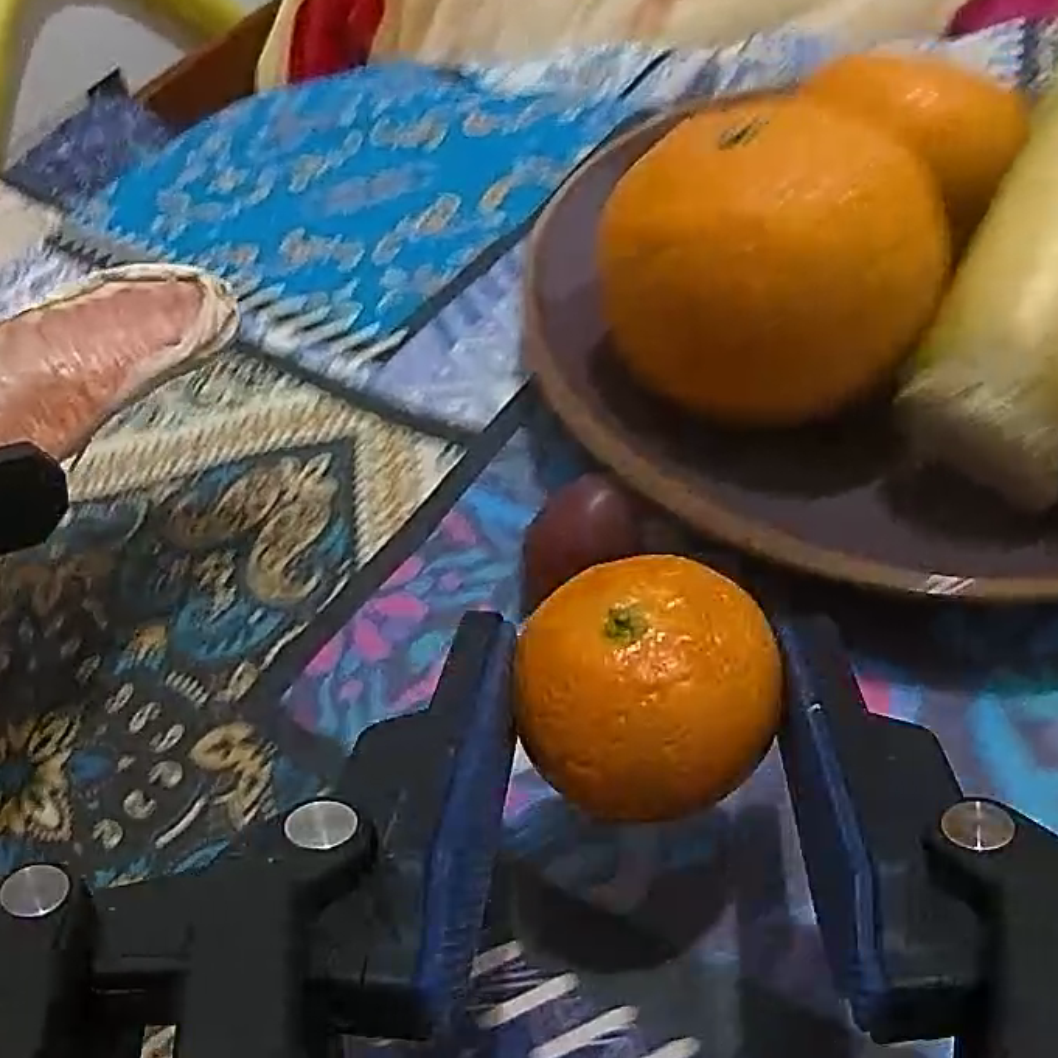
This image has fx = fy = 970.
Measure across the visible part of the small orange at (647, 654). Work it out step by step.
Actual size: about 3.2 cm
Opposite edges: (647, 555), (647, 821)
Apparent size = 821 - 555 = 266 px
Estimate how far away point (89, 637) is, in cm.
17.9
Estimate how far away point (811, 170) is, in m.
0.16
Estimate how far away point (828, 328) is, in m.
0.16
